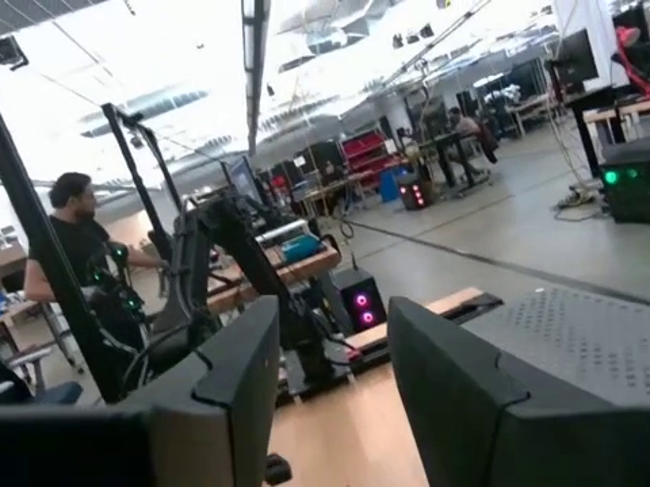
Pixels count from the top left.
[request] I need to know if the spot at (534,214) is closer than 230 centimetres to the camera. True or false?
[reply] false
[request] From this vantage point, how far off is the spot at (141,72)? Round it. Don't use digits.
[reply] four hundred twenty-three centimetres
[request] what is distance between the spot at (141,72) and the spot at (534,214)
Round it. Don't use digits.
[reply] four hundred eight centimetres
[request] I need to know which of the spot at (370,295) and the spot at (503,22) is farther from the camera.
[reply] the spot at (503,22)
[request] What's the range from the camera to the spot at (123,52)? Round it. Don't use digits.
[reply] three hundred eighty-four centimetres
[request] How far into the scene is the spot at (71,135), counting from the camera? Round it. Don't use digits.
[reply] four hundred thirty-six centimetres
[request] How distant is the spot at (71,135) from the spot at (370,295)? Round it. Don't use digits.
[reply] three hundred sixty-four centimetres
